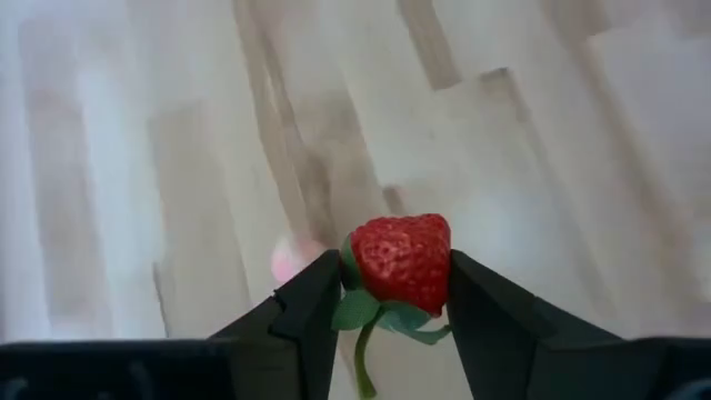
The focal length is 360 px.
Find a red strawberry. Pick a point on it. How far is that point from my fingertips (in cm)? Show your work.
Where the fingertips would meet: pixel (391, 266), depth: about 11.0 cm
Red strawberry: pixel (401, 246), depth: about 9.6 cm
Forward = object depth - fingertip depth = 9.6 - 11.0 = -1.4 cm
Right of the fingertips: about 0.1 cm
Down from the fingertips: about -0.8 cm
Straight-line distance = sqrt(forward^2 + right^2 + down^2) = sqrt((-1.4)^2 + 0.1^2 + (-0.8)^2) = 1.6 cm
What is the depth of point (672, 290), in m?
0.166
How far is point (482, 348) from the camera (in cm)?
7.8
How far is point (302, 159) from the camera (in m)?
0.209
